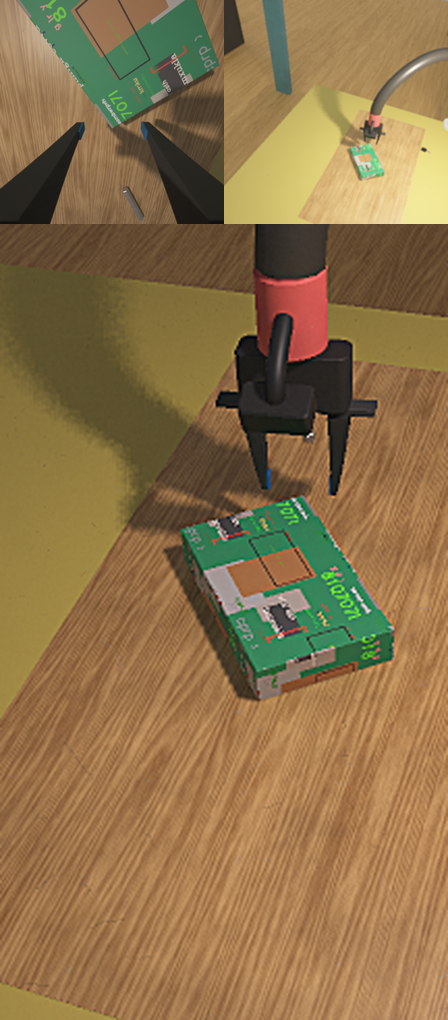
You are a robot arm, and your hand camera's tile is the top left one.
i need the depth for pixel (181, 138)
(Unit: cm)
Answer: Estimated at 15.7cm.
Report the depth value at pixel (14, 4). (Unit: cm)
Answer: 11.3cm, roughly.
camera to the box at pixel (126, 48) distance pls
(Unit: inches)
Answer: About 3.8in from the camera.
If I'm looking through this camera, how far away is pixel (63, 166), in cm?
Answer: 6.5cm, roughly.
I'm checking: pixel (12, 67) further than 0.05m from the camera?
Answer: Yep
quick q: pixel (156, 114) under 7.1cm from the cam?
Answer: Nope
